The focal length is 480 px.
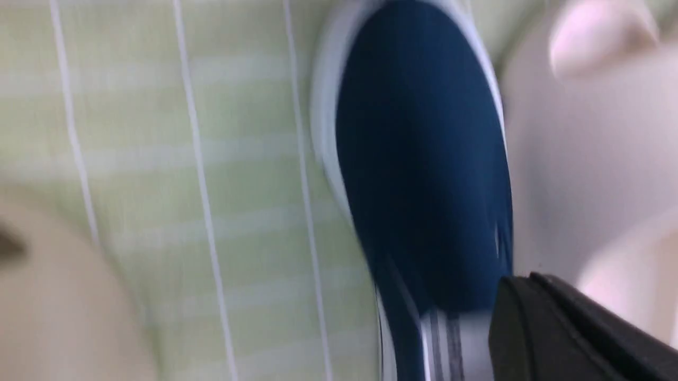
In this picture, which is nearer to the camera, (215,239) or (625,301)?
(215,239)

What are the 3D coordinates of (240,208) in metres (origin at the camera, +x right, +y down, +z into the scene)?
(-0.049, 0.006, 0.231)

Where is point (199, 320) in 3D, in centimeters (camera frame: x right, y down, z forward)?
(-6.8, 6.0, 23.1)

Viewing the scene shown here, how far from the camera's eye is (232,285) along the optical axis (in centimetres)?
23.4

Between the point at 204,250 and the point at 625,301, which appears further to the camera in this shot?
the point at 625,301

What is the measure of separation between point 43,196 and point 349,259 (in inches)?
5.65

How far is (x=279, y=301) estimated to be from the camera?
24.3cm

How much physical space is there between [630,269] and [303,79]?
0.730 ft

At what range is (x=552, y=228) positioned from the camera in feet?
0.78

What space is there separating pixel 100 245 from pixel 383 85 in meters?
0.14

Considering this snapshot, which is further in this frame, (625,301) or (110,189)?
(625,301)

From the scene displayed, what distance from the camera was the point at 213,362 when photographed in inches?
9.30

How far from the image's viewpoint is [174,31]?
215mm

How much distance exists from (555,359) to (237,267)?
0.17 metres

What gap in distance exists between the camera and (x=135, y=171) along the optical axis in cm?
21.4

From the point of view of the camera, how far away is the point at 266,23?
228mm

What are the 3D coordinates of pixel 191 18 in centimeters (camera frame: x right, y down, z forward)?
(-6.8, -8.1, 21.7)

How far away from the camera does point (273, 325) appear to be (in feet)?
0.80

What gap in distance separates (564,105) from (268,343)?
190 millimetres

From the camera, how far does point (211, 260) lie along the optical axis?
22.9 centimetres

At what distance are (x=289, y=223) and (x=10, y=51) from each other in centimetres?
13.8
